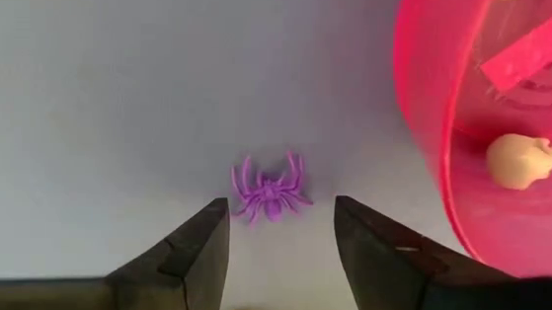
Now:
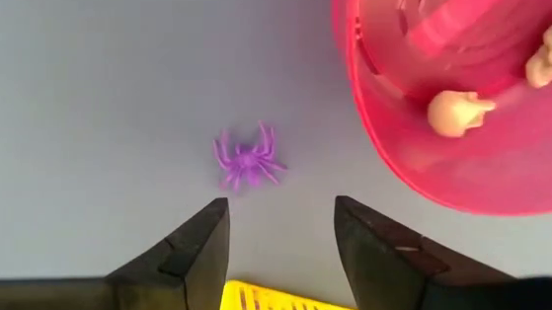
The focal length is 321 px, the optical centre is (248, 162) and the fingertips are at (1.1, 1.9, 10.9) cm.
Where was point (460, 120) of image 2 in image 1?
[527, 170]
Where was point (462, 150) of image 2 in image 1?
[522, 204]
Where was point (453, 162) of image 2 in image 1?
[511, 216]
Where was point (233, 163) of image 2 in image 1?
[252, 194]
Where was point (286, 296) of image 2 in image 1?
out of view
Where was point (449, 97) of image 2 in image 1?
[516, 142]
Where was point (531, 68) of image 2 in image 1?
out of view
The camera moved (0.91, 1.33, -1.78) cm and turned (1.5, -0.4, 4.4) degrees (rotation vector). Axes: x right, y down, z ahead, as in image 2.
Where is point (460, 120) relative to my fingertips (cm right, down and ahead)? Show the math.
Same point in image 1: (527, 170)
Lens distortion: small
With the camera's turn undone = (527, 170) rotated by (-1.5, 0.4, -4.4) degrees = (531, 157)
Shift in x = 531 - 460 = 71 px
Pixels from centre = 531 - 248 = 283 px
Depth = (focal length · move right - pixels from centre · move ahead) / shift = (321 · 0.91 - 283 · (-1.78)) / 71 = (292.11 - (-503.74)) / 71 = 795.85 / 71 = 11.2 cm
Right of the camera = (x - centre x) · depth / focal length = (460 - 248) · 11.2 / 321 = 7.4 cm
Down from the camera = (y - centre y) · depth / focal length = (120 - 162) · 11.2 / 321 = -1.5 cm
From the fingertips = (right, down, depth) - fingertips = (7.4, -1.5, 11.2) - (1.1, 1.9, 10.9) = (6.3, -3.4, 0.3) cm
Is that point where the fingertips would close? no
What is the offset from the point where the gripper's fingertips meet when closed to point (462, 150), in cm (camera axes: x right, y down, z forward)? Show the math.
Same point in image 1: (522, 204)
Lens distortion: small
With the camera's turn undone = (522, 204) rotated by (-1.5, 0.4, -4.4) degrees = (529, 191)
Shift in x = 529 - 462 = 67 px
Pixels from centre = 529 - 248 = 281 px
Depth = (focal length · move right - pixels from centre · move ahead) / shift = (321 · 0.91 - 281 · (-1.78)) / 67 = (292.11 - (-500.18)) / 67 = 792.29 / 67 = 11.8 cm
Right of the camera = (x - centre x) · depth / focal length = (462 - 248) · 11.8 / 321 = 7.9 cm
Down from the camera = (y - centre y) · depth / focal length = (150 - 162) · 11.8 / 321 = -0.4 cm
From the fingertips = (right, down, depth) - fingertips = (7.9, -0.4, 11.8) - (1.1, 1.9, 10.9) = (6.8, -2.3, 0.9) cm
Is that point where the fingertips would close? no
